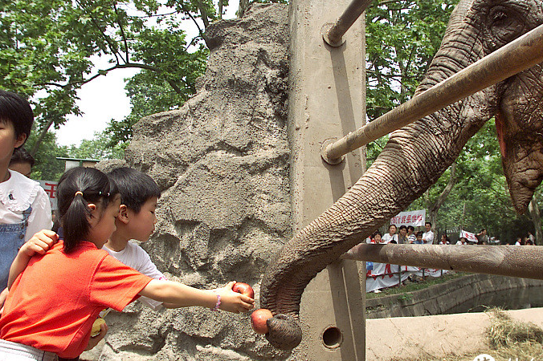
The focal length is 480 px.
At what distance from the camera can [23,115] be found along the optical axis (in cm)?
191

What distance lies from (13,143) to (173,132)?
1474 millimetres

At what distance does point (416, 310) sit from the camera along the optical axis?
912cm

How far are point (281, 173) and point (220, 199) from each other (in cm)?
41

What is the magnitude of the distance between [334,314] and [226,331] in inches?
24.8

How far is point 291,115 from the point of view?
2995 mm

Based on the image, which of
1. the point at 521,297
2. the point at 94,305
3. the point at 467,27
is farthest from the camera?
the point at 521,297

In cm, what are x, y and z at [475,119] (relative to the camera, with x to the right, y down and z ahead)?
(80, -24, 186)

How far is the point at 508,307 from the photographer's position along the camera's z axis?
11241mm

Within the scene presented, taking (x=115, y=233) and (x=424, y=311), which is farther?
(x=424, y=311)

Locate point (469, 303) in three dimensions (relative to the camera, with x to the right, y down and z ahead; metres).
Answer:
(5.04, 3.14, 12.14)

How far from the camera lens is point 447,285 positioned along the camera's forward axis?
36.6 feet

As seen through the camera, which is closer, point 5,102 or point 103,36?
point 5,102

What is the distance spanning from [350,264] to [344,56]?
50.4 inches

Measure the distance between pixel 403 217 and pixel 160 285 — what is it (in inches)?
602

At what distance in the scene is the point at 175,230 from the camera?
3.05 metres

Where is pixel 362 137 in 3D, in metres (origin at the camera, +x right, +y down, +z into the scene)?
(0.42, -0.20, 2.21)

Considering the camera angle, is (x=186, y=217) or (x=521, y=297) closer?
(x=186, y=217)

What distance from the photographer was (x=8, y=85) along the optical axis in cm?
784

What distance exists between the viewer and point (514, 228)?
29896 mm

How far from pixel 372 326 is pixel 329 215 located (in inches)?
140

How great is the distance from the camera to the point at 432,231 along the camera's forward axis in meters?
12.2

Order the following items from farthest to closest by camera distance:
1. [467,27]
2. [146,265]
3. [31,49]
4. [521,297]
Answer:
[521,297]
[31,49]
[146,265]
[467,27]
